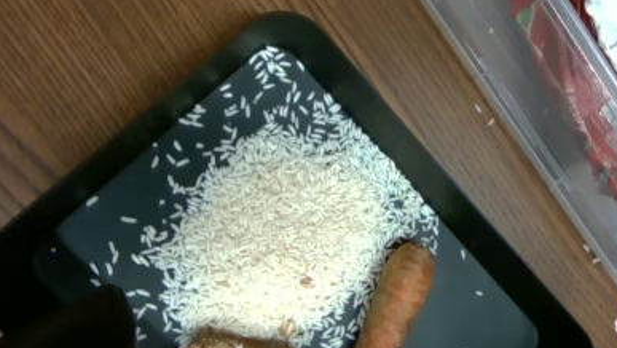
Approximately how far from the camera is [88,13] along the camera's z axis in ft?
0.882

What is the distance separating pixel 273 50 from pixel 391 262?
133 millimetres

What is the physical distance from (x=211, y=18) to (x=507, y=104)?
0.591 feet

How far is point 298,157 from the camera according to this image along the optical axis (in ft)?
0.941

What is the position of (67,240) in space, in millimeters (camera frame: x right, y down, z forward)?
(-114, 31, 271)

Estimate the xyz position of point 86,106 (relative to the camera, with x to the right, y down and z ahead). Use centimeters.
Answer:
(-10.8, -3.4, 27.0)

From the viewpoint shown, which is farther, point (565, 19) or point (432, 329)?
point (432, 329)

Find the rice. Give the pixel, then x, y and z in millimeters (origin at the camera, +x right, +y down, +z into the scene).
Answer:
(282, 217), at (-13, 23, 286)

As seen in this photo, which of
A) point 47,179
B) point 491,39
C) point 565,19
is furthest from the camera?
point 491,39

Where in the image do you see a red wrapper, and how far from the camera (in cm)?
[589, 115], 26.1 cm

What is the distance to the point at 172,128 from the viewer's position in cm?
27.6

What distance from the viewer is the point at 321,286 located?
0.290m

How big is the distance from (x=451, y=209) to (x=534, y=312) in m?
0.085

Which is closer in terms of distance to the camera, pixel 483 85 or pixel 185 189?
pixel 185 189

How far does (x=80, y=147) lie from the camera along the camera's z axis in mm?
271

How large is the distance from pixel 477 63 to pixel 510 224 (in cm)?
10.2

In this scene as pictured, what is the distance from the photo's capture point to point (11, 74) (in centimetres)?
26.5

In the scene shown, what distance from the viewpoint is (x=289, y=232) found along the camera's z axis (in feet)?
0.941

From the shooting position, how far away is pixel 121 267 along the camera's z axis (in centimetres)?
27.5
